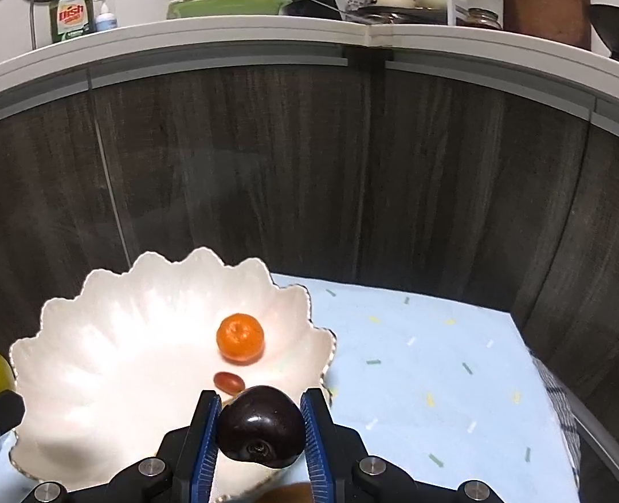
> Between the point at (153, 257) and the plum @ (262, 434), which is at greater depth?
The point at (153, 257)
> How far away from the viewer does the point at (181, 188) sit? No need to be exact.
20 inches
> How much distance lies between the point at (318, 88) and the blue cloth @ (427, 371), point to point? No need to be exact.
18 inches
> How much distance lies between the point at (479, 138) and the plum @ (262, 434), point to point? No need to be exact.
18 inches
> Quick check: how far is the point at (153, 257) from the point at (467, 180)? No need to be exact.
17 inches
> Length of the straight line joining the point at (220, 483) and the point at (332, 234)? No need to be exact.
21 inches
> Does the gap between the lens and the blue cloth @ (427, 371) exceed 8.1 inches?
Yes
